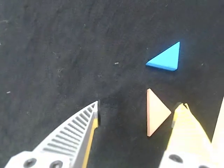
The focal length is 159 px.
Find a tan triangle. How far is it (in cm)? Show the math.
Position in the image: (155, 112)
Edges: (146, 112), (171, 112)
Size in the image = 171 - 146 = 25 px
Physical size ≈ 2.6 cm
Distance = focal length * physical size / size in the image = 159 * 2.6 / 25 = 16.5 cm
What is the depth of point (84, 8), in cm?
18.3
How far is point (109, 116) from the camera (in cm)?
16.6
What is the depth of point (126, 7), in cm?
19.0
